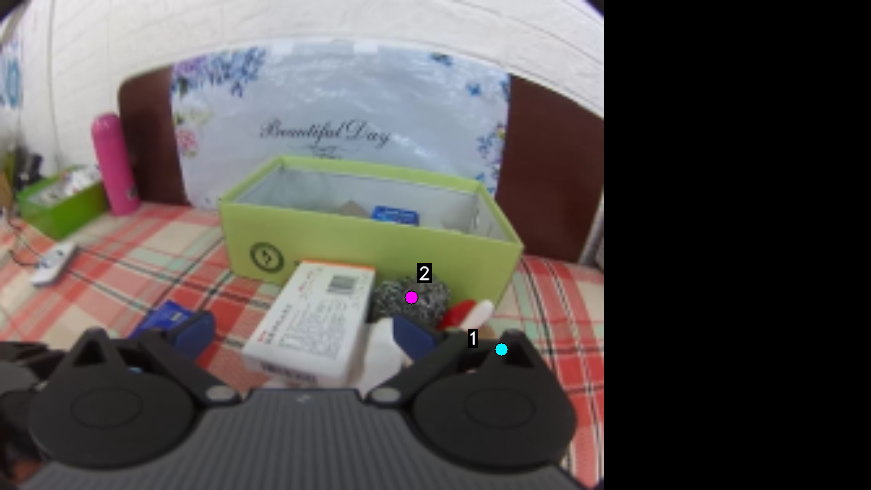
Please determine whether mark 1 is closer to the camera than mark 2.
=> yes
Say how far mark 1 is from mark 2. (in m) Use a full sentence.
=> The 3D distance between mark 1 and mark 2 comes to 0.128 m.
